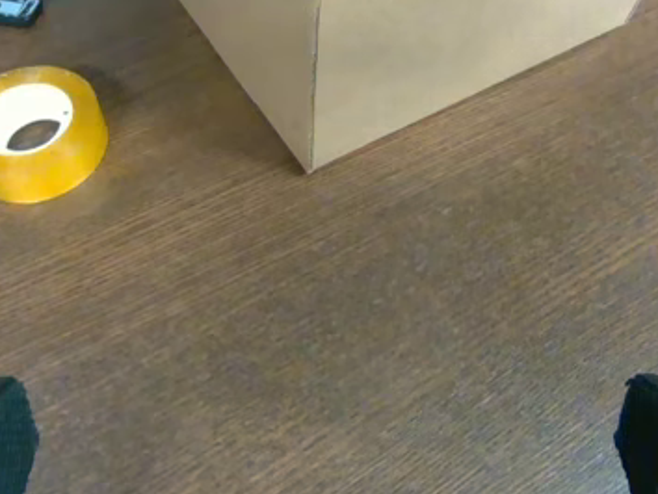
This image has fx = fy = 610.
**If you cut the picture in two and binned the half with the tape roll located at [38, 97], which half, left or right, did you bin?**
Left

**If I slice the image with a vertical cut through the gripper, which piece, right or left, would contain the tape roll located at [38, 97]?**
Left

